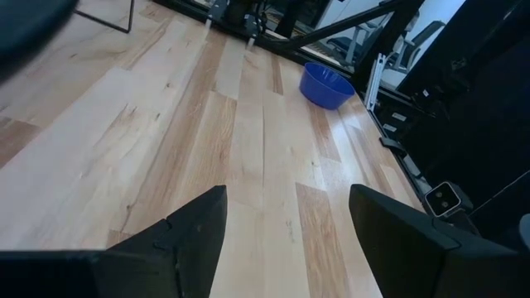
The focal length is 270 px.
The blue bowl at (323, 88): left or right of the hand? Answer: right
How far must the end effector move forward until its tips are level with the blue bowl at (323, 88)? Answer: around 435 millimetres
